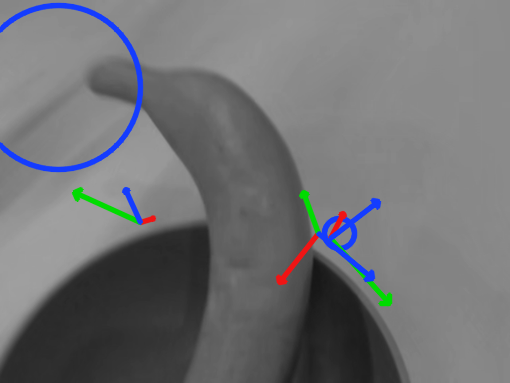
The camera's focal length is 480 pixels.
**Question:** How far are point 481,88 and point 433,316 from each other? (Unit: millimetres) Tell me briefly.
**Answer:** The distance is about 177 millimeters.

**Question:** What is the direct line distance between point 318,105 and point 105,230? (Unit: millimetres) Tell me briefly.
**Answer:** Roughly 171 millimeters.

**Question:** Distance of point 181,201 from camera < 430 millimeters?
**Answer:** Yes

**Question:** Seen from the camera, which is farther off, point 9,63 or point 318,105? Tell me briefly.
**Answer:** I think point 9,63.

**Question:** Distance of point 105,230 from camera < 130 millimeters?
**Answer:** No

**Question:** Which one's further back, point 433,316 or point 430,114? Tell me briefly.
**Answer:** Probably point 430,114.

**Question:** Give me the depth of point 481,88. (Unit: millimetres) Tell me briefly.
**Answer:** It's 335 millimeters away.

